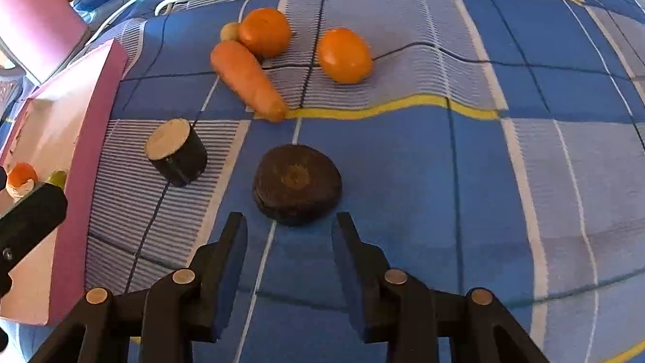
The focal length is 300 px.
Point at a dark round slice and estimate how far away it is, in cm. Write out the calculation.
Location: (296, 188)
Edge pixels: (258, 166), (335, 205)
Span in pixels = √((335 − 258)² + (205 − 166)²) = 86 px
True span ≈ 4.2 cm
Distance from the camera = focal length × true span / span in pixels = 300 × 4.2 / 86 = 14.7 cm
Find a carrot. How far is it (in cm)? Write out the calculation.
Location: (235, 64)
Edge pixels: (237, 94), (262, 70)
Span in pixels = √((262 − 237)² + (94 − 70)²) = 35 px
True span ≈ 2.3 cm
Distance from the camera = focal length × true span / span in pixels = 300 × 2.3 / 35 = 19.7 cm
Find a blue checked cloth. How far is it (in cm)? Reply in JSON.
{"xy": [505, 151], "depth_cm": 12.9}
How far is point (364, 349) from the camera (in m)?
0.098
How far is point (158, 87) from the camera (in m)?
0.250
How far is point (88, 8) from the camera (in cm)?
47.7
